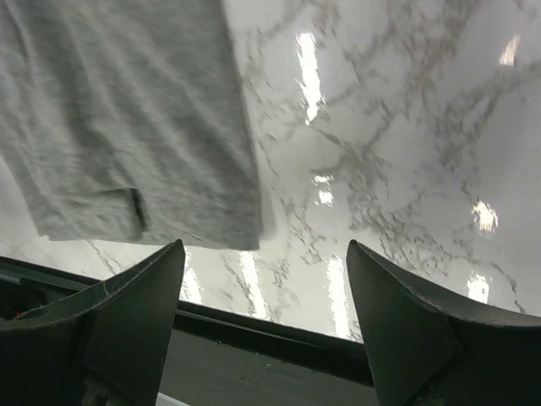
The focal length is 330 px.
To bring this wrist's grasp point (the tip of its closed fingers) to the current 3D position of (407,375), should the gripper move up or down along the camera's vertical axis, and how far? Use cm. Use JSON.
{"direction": "down", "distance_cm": 2.4}

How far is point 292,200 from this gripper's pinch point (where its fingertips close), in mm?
36

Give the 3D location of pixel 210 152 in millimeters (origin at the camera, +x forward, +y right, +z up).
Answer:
(182, -32, 28)

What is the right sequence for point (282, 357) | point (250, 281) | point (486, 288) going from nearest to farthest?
point (486, 288) < point (250, 281) < point (282, 357)

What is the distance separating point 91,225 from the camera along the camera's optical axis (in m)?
0.264

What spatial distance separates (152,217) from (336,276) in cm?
13.3

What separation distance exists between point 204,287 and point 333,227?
0.121 m

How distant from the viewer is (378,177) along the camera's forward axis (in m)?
0.147

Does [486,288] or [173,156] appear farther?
[173,156]

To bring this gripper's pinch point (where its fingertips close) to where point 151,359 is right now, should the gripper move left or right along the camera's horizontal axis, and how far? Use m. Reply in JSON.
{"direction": "left", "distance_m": 0.036}

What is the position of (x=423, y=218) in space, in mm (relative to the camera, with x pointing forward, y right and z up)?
(146, 69, -7)

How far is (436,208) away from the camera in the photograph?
0.142 meters

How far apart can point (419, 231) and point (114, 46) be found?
0.601 feet

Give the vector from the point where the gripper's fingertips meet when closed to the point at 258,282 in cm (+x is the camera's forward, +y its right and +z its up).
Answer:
(6.6, -0.5, -3.0)

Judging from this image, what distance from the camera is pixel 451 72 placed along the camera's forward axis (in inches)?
4.59

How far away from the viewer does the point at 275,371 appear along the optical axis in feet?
0.831

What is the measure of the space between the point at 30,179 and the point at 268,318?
229 millimetres

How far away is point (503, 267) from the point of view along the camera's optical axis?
14.0cm

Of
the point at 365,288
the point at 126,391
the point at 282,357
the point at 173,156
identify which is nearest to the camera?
the point at 126,391

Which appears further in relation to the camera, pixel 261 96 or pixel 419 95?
pixel 261 96

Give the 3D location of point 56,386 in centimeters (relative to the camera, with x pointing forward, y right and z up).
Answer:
(6.2, -4.0, -3.5)

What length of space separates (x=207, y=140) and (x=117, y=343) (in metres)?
0.119

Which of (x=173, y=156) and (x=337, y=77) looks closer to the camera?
(x=337, y=77)

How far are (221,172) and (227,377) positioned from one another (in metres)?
0.202

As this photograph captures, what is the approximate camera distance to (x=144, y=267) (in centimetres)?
11.0

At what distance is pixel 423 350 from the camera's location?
3.01 inches

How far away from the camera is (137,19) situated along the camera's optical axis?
0.537 feet
